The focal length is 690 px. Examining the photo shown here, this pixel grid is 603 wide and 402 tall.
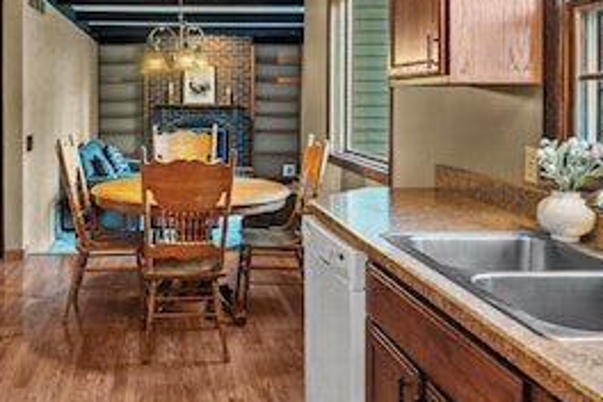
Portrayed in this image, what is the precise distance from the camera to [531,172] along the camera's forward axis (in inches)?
98.5

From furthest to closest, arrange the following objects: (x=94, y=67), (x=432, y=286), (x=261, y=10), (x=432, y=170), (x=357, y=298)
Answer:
(x=94, y=67)
(x=261, y=10)
(x=432, y=170)
(x=357, y=298)
(x=432, y=286)

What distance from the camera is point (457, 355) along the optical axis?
151 cm

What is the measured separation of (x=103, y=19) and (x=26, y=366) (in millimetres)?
5927

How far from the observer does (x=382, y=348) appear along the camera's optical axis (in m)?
1.96

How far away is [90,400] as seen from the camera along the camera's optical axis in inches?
118

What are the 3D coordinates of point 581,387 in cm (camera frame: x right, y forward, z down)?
(38, 110, 25)

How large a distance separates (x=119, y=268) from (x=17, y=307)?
99cm

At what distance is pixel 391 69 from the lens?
9.28 ft

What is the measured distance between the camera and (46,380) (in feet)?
10.4

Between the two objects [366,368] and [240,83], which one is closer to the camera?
[366,368]

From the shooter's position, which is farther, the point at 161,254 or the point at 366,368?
the point at 161,254

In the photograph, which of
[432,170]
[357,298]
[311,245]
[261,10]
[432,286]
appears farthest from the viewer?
[261,10]

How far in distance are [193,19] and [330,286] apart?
6.76 m

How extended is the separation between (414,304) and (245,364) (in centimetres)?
195

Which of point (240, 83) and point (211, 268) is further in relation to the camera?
point (240, 83)

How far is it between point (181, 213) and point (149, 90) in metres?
6.32

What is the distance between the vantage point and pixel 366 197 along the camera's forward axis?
2.93 m

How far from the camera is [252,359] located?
3.58 metres

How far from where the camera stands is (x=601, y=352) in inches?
48.4

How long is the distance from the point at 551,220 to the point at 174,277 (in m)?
2.03

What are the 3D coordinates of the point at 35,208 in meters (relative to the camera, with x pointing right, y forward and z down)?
(-2.25, 5.55, 0.07)

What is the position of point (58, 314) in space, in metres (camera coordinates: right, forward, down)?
(-1.48, 4.08, 0.68)
